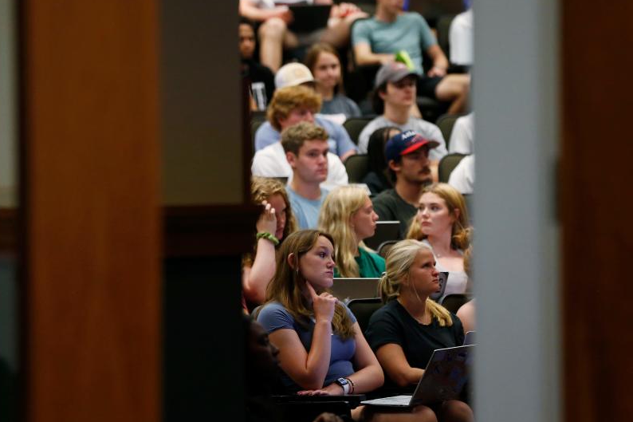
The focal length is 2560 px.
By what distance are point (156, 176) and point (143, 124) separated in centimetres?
9

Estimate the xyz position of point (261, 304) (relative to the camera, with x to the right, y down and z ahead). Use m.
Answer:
(-0.20, 0.34, 9.28)

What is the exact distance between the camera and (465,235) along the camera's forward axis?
36.0 feet

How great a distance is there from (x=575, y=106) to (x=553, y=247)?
0.81 ft

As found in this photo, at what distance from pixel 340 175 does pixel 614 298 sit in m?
8.16

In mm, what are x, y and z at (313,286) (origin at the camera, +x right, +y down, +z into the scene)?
(-10, 268, 9063)

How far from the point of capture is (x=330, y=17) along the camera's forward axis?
17404mm

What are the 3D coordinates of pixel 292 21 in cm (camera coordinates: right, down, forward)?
(-16, -126, 1702)

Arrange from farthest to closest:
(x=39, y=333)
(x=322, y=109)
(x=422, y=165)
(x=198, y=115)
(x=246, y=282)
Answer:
(x=322, y=109), (x=422, y=165), (x=246, y=282), (x=198, y=115), (x=39, y=333)

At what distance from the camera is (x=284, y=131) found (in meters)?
11.8

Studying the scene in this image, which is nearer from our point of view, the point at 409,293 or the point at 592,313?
the point at 592,313

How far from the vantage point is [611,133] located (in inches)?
171

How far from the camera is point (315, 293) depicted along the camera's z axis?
29.6ft

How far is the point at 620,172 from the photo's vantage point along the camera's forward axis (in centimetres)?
434

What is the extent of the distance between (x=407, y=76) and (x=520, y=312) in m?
9.78

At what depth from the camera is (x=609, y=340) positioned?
4.35 metres

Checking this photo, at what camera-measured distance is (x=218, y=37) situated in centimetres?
602

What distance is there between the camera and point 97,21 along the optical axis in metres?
3.98

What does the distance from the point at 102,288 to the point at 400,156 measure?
8120 mm

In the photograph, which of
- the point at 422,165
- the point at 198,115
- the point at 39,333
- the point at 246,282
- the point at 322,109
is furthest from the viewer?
the point at 322,109

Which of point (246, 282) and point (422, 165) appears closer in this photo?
point (246, 282)

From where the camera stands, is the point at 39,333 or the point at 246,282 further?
the point at 246,282

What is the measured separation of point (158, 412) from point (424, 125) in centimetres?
1047
